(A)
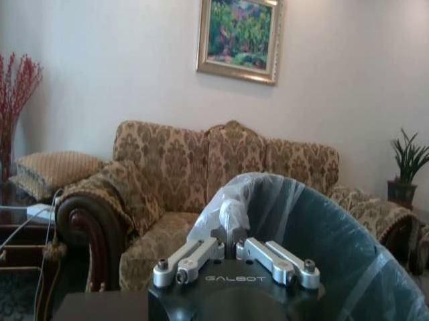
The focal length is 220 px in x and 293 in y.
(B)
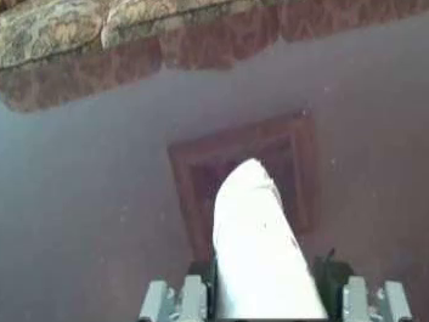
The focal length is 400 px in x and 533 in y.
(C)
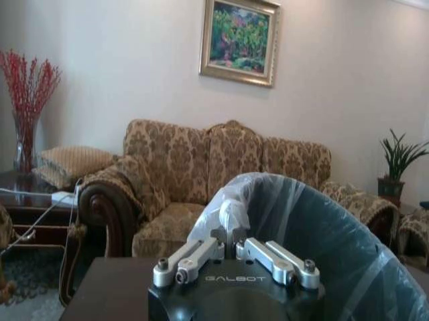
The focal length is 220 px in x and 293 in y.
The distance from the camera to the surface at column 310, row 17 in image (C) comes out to 2.45 m.
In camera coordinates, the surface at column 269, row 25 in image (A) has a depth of 2.17 m.
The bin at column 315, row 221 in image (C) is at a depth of 0.30 m.
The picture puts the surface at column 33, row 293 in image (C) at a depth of 1.47 m.
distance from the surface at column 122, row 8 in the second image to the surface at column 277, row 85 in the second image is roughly 0.71 m
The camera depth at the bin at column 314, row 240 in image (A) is 0.30 m.
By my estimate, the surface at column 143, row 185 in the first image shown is 1.47 m from the camera.
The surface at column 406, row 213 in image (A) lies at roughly 1.49 m from the camera.
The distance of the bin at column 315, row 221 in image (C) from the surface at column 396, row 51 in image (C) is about 3.37 m.
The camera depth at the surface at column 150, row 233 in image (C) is 1.37 m.
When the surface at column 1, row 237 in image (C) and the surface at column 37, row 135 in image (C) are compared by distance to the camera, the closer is the surface at column 1, row 237 in image (C).
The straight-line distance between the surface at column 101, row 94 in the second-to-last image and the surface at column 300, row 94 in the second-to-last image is 0.29 m.
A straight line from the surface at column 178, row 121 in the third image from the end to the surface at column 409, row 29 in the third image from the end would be 2.79 m long.
